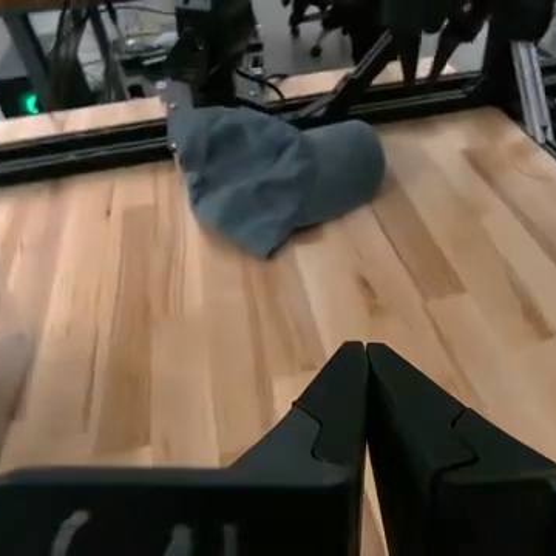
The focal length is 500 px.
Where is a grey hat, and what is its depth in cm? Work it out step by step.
Location: (280, 178)
Opposite edges: (185, 175), (373, 196)
Span in the image = √((373 − 185)² + (196 − 175)²) = 189 px
Physical span ≈ 19.6 cm
Depth = focal length × physical span / span in the image = 500 × 19.6 / 189 = 51.9 cm
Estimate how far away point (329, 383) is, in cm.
8.3
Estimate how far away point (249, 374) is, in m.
0.38
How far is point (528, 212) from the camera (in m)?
0.51
